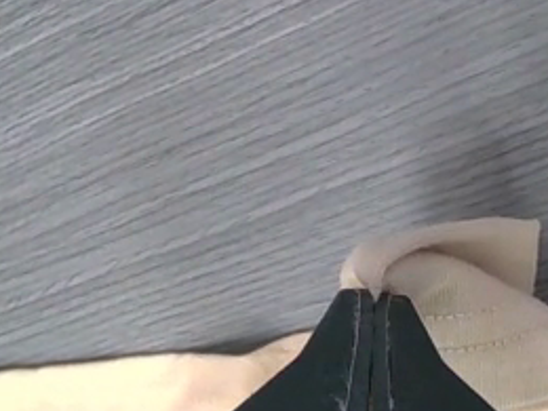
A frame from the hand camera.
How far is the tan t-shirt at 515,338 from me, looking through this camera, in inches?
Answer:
8.0 inches
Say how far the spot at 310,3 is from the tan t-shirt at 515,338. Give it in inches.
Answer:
4.1 inches
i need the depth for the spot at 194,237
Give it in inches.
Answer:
10.2 inches
